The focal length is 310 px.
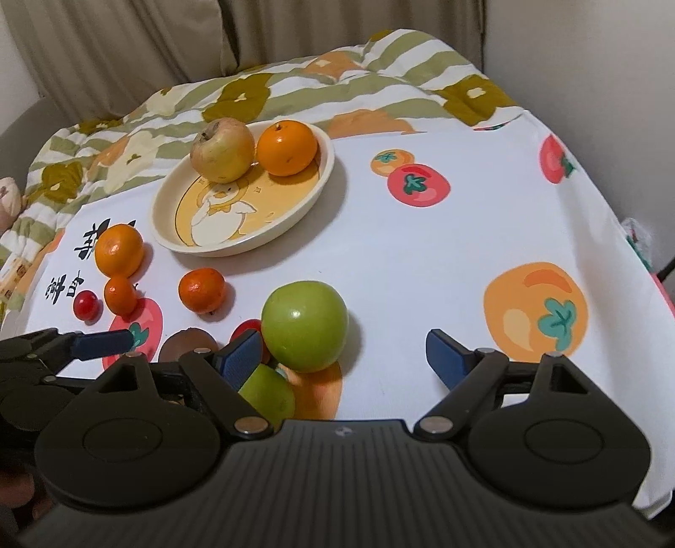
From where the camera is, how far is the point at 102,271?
25.3 centimetres

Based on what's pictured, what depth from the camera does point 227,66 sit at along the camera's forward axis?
3.362 ft

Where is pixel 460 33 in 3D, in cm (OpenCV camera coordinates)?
(51.1, -97.2, 101.6)

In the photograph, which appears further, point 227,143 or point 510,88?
point 510,88

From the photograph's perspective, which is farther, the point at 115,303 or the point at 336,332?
the point at 115,303

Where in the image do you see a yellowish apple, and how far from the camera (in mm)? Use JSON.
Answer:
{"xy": [222, 151], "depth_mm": 282}

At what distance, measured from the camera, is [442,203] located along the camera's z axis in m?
0.271

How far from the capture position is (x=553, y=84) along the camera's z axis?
2.256 ft

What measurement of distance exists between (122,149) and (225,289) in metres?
1.002

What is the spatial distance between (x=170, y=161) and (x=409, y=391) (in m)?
0.854

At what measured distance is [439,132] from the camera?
1.116ft

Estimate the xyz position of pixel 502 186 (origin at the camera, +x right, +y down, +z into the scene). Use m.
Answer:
(0.156, -0.071, 0.272)

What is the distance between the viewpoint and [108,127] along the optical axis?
1150 millimetres

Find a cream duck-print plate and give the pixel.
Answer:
(172, 235)

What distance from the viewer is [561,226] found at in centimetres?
23.1

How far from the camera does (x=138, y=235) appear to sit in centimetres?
27.4

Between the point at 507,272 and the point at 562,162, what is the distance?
0.459 feet

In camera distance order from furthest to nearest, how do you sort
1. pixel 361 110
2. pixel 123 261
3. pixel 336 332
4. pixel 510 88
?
1. pixel 510 88
2. pixel 361 110
3. pixel 123 261
4. pixel 336 332

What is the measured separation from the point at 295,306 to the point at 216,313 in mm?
98

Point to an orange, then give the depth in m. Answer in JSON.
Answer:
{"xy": [287, 147], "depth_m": 0.284}
